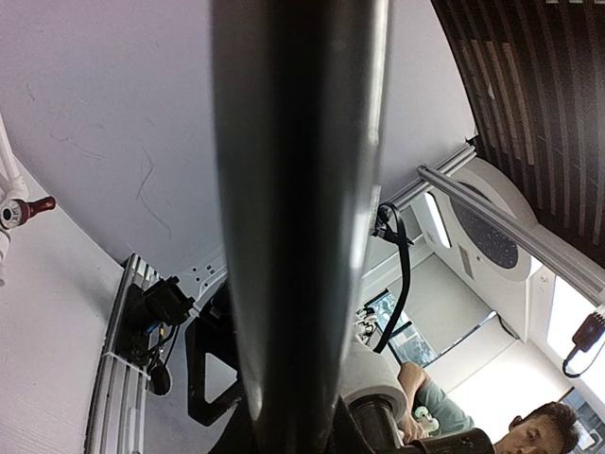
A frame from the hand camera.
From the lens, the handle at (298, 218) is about 3.7 centimeters away.
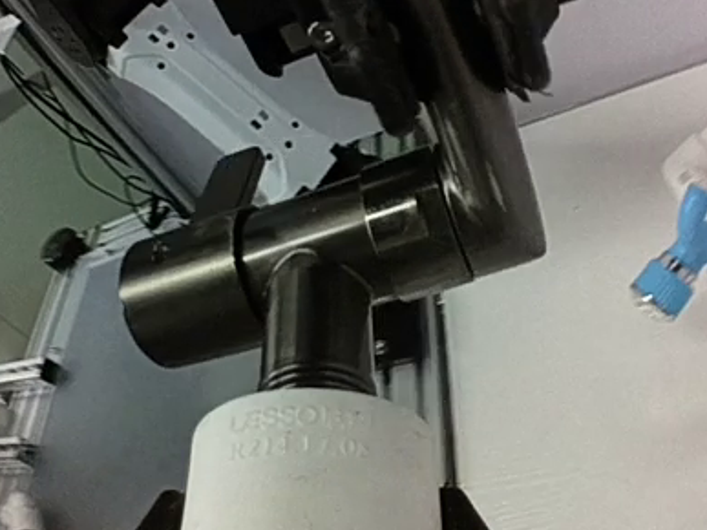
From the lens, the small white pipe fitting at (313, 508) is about 7.1 centimeters away.
